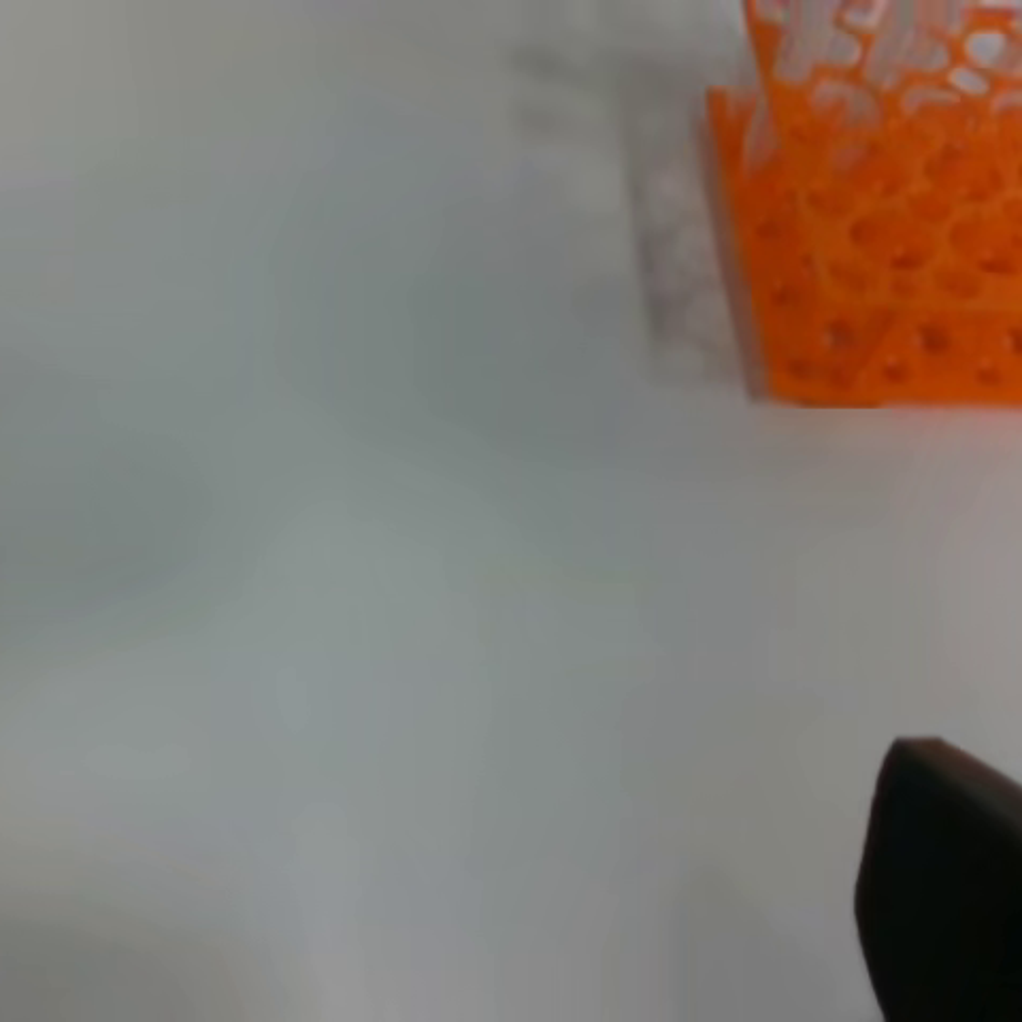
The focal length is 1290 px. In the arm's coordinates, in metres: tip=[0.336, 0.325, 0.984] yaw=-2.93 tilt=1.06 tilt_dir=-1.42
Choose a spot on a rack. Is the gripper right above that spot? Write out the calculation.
Rack: at (880, 237)
Spot straight below the gripper: below the picture
Gap right in the picture ≈ 0.204 m
Gap up in the picture ≈ 0.307 m
Picture right, in the arm's axes = (cos(yaw), sin(yaw)) = (cos(-2.93), sin(-2.93)) = (-0.978, -0.210)
Picture up, in the arm's axes = (-sin(yaw), cos(yaw)) = (0.210, -0.978)
Move = gap right · picture right + gap up · picture up = 0.204 · (-0.978, -0.210) + 0.307 · (0.210, -0.978) = (-0.135, -0.343) m
Target = tip + move = (0.336, 0.325) + (-0.135, -0.343) = (0.201, -0.018) m
Distance to move = √((-0.135)² + (-0.343)²) = 0.369 m
Lined up (within 0.02 m)? 0.369 ≥ 0.02, so no
